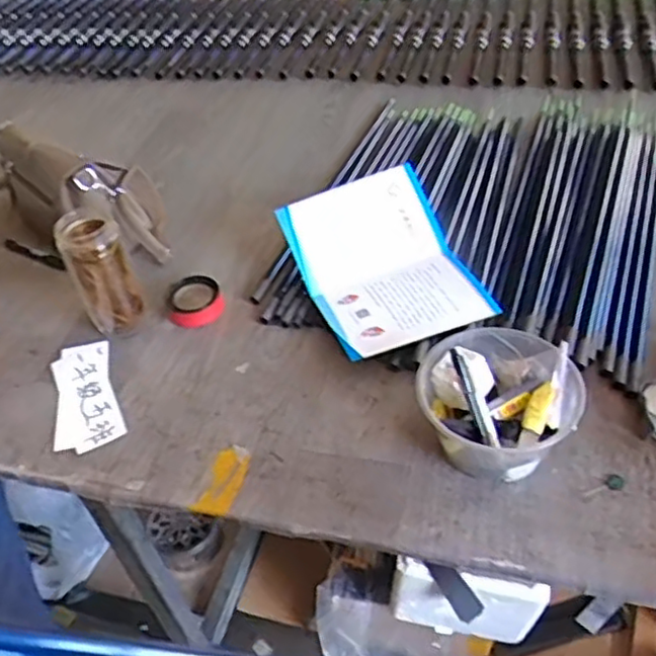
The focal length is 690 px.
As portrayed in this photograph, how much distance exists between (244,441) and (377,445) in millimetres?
154

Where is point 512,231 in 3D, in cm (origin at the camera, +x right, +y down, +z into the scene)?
(41.3, -21.6, 154.4)

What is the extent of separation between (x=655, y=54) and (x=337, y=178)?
33.49 inches

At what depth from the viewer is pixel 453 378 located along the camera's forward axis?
745 mm

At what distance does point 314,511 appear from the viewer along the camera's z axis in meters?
0.731

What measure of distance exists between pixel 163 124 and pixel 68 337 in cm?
59.8

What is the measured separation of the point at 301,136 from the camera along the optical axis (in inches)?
54.60

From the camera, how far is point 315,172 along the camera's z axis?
4.322 feet

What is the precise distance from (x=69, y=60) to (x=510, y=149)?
1.092 metres

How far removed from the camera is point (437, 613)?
1075 mm

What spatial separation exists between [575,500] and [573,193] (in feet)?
3.123

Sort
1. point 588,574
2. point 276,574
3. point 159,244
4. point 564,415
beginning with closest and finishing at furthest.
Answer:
point 588,574, point 564,415, point 159,244, point 276,574

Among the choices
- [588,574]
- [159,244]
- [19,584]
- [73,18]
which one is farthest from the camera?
[73,18]

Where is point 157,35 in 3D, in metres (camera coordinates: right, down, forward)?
(-0.434, -0.743, 1.757)

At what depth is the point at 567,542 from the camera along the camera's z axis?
0.691 metres

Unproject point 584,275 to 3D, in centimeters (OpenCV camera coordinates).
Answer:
(62.6, -12.7, 168.6)

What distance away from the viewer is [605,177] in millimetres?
1431

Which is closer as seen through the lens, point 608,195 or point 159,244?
point 159,244

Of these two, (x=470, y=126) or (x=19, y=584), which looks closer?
(x=19, y=584)

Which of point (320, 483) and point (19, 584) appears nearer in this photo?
point (320, 483)

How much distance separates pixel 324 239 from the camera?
973 millimetres

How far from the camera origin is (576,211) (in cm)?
153.7

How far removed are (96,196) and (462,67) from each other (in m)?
0.911
